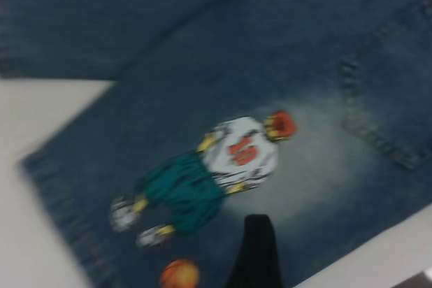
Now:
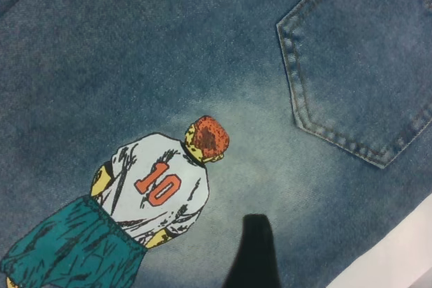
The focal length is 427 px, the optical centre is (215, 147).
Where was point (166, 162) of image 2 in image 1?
[250, 137]
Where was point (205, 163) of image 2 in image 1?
[276, 141]
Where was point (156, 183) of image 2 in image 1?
[242, 150]
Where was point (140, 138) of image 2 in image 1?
[236, 118]
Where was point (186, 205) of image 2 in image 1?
[260, 169]
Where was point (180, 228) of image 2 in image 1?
[253, 184]
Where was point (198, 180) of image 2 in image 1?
[271, 153]
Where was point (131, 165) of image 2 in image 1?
[226, 135]
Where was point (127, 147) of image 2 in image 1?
[226, 122]
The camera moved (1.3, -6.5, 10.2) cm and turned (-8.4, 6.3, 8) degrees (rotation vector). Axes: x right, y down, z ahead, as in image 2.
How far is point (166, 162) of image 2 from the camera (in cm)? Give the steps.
Match in image 1: (250, 137)
Lens distortion: small
With the camera's turn undone = (250, 137) rotated by (8.4, -6.3, -8) degrees = (197, 72)
Parallax in y = 72 − 162 = -90 px
Pixels from centre = 72 − 147 = -75 px
Depth = (focal length × move down − pixels from centre × move ahead) / parallax = (427 × (-6.5) − (-75) × 10.2) / (-90) = (-2775.5 − (-765)) / (-90) = -2010.5 / (-90) = 22.3 cm
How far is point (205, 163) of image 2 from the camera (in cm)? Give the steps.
Match in image 1: (276, 141)
Lens distortion: small
With the camera's turn undone = (276, 141) rotated by (8.4, -6.3, -8) degrees = (223, 73)
Parallax in y = 73 − 163 = -90 px
Pixels from centre = 73 − 147 = -74 px
Depth = (focal length × move down − pixels from centre × move ahead) / parallax = (427 × (-6.5) − (-74) × 10.2) / (-90) = (-2775.5 − (-754.8)) / (-90) = -2020.7 / (-90) = 22.5 cm
